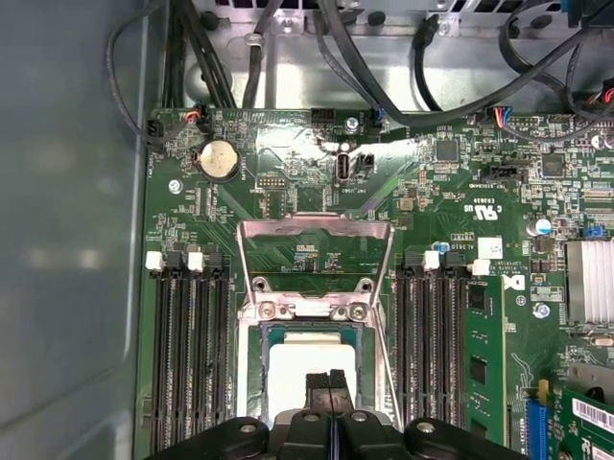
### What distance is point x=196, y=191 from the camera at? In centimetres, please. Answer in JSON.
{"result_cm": 20.4}

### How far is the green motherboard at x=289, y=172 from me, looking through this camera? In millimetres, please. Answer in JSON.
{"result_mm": 205}

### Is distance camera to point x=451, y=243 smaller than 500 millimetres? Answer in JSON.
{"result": true}

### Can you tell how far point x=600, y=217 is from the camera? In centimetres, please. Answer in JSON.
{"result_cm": 20.3}

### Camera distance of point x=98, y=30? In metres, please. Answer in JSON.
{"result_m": 0.161}

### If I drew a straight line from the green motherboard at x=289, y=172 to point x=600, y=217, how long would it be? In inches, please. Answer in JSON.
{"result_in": 6.7}

